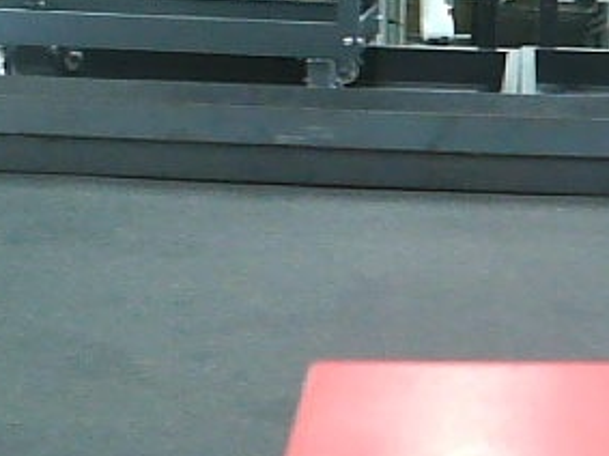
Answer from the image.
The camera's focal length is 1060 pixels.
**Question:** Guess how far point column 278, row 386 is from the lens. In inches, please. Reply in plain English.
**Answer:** 26.2 inches or so.

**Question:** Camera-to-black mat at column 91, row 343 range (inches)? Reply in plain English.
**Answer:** It's roughly 28.9 inches from the lens.

